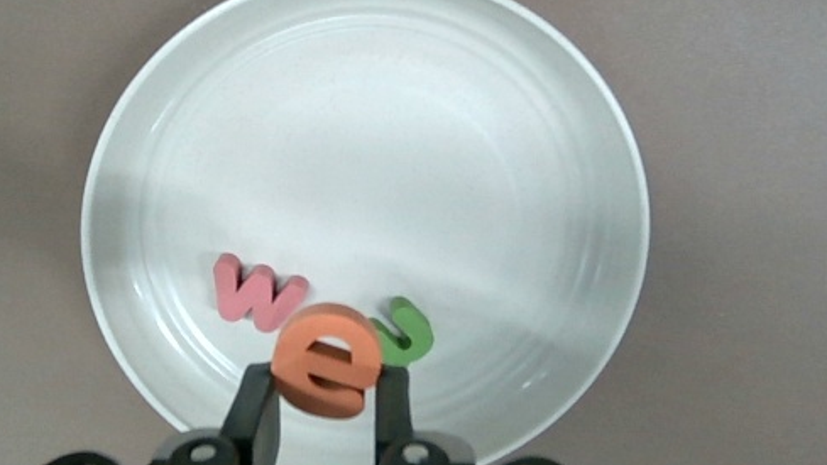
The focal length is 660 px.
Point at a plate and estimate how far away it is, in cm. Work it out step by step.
Position in the image: (381, 132)
Edges: (88, 174), (647, 240)
Apparent span = sqrt((647 - 88)**2 + (240 - 174)**2) = 563 px
Physical span ~ 19.5 cm
Depth = focal length * physical span / apparent span = 660 * 19.5 / 563 = 22.9 cm
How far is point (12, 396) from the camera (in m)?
0.270
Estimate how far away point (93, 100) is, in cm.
23.7
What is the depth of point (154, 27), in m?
0.231
